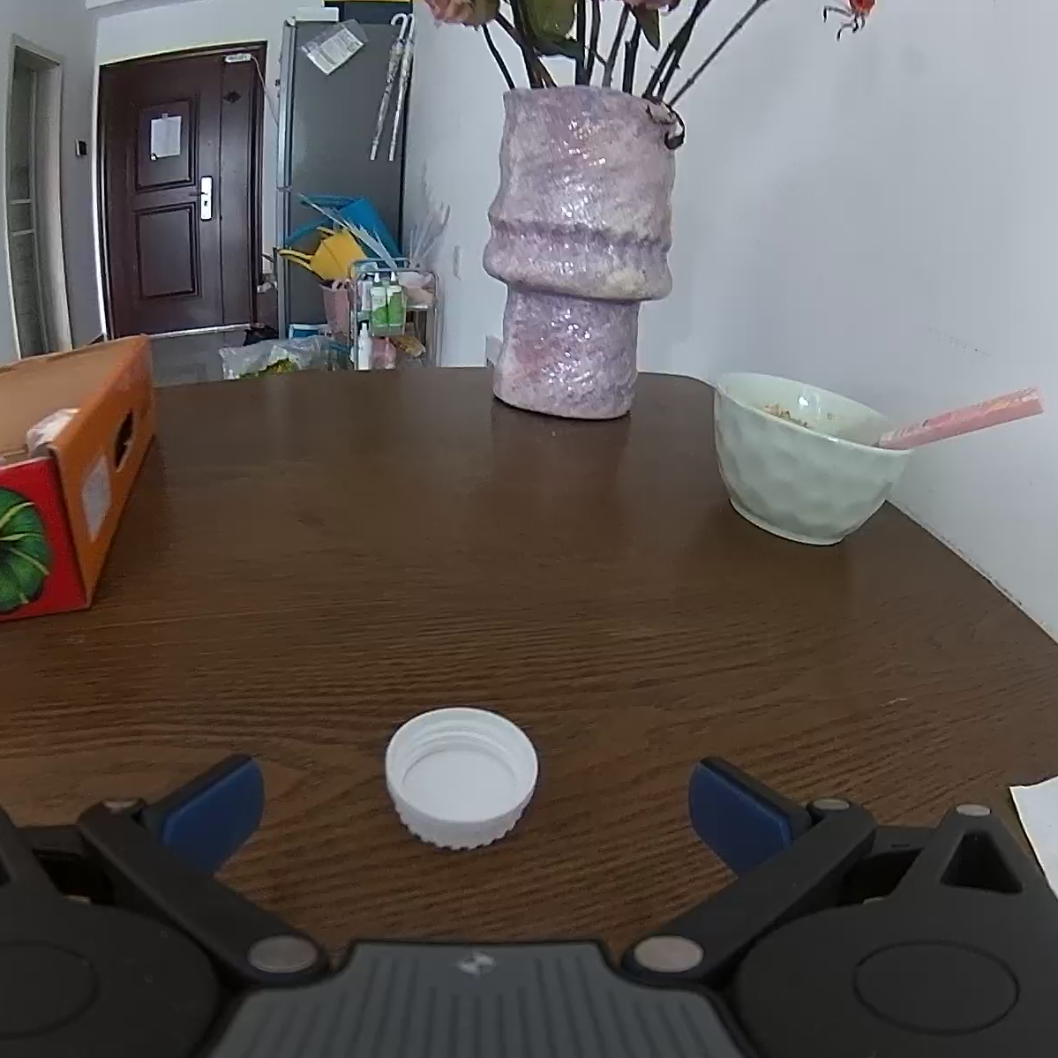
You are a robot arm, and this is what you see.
Question: Relative to the pale green bowl near [803, 473], is steering to the left a move away from or toward it?
Answer: away from

Question: Would turning the camera right swing it away from or toward the pale green bowl near [803, 473]?
Answer: toward

